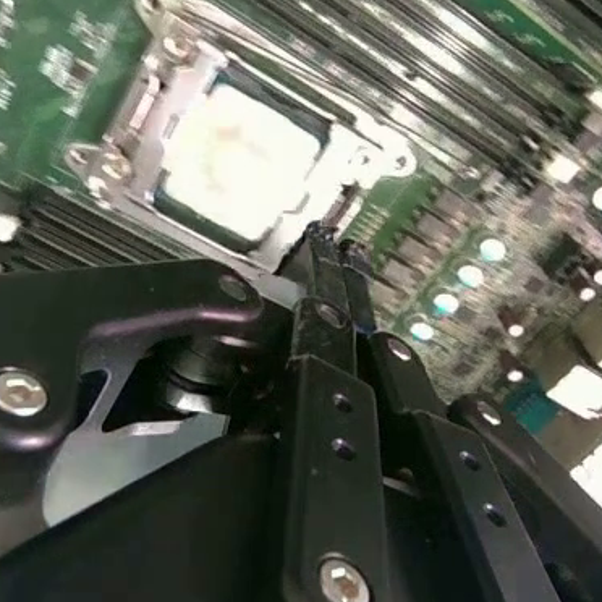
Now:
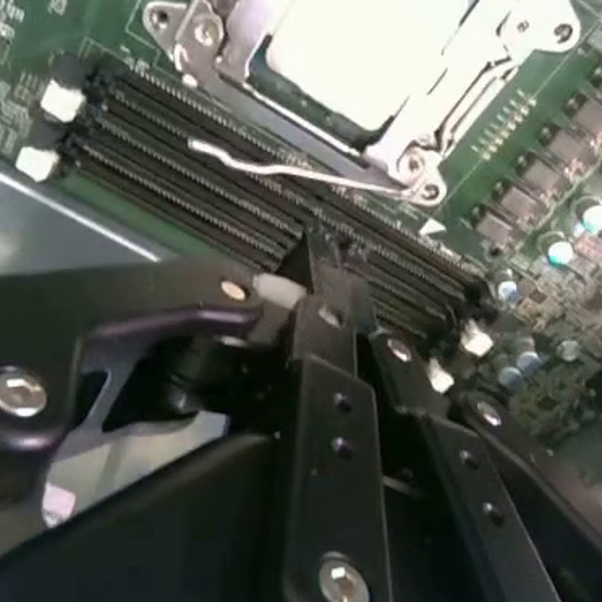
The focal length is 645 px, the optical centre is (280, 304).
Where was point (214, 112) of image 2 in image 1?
[127, 225]
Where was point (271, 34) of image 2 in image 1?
[166, 169]
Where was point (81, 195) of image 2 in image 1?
hidden
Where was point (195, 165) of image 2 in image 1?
hidden
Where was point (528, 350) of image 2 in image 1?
hidden
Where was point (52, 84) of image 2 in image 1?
out of view
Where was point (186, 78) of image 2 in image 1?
[102, 201]
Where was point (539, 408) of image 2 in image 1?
hidden
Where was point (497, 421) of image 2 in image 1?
on the gripper
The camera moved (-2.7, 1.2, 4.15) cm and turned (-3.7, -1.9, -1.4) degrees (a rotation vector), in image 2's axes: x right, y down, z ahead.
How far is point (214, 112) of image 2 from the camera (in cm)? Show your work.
In image 1: (127, 225)
Lens distortion: small
Corrected for the turn = (127, 225) rotated by (3.7, 1.9, 1.4) degrees = (150, 180)
Shift in y = 180 - 112 = 68 px
Pixels from centre = 180 - 304 = -124 px
Depth = (focal length × move down - pixels from centre × move ahead) / shift = (645 × 1.2 - (-124) × 4.15) / 68 = (774 - (-514.6)) / 68 = 1288.6 / 68 = 18.9 cm
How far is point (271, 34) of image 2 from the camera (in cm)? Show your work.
In image 1: (166, 169)
Lens distortion: small
Corrected for the turn = (166, 169) rotated by (3.7, 1.9, 1.4) degrees = (190, 123)
Shift in y = 123 - 34 = 89 px
Pixels from centre = 123 - 304 = -181 px
Depth = (focal length × move down - pixels from centre × move ahead) / shift = (645 × 1.2 - (-181) × 4.15) / 89 = (774 - (-751.15)) / 89 = 1525.15 / 89 = 17.1 cm
